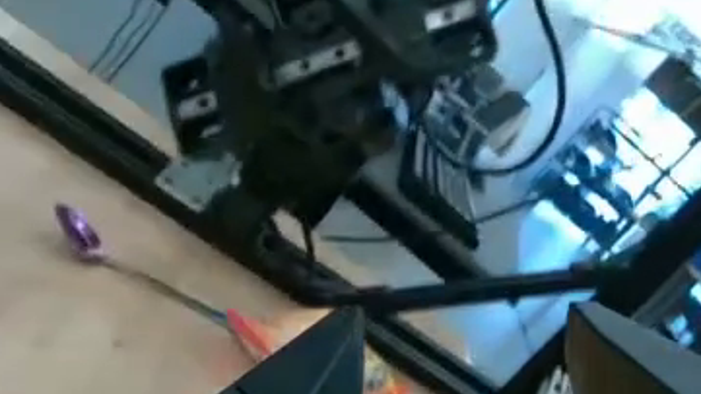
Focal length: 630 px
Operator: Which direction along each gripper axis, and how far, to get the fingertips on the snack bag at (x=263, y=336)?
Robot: 12.1 centimetres to the left / 20.3 centimetres down / 33.4 centimetres forward.
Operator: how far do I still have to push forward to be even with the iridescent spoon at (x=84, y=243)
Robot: About 32.3 centimetres.
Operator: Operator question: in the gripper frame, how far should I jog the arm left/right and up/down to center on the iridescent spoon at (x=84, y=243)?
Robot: 24.3 centimetres to the left / 12.0 centimetres down.
